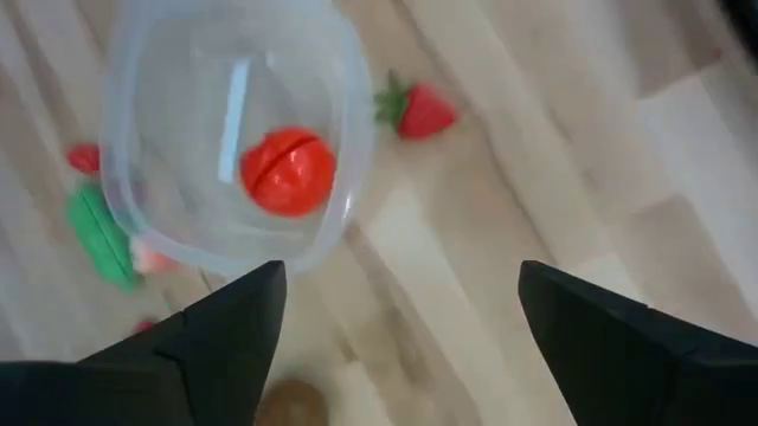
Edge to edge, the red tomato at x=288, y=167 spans 2.0 in.
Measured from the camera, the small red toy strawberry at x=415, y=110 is 9.3 in away.
